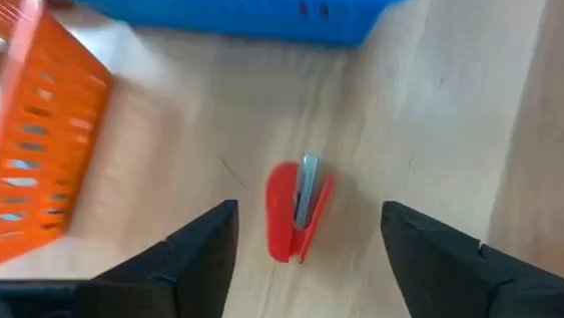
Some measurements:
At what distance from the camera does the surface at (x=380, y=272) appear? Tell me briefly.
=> About 13.2 centimetres from the camera.
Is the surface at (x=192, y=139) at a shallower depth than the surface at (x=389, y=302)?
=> Nope
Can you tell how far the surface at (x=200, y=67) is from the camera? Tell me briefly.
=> Maybe 15.9 centimetres.
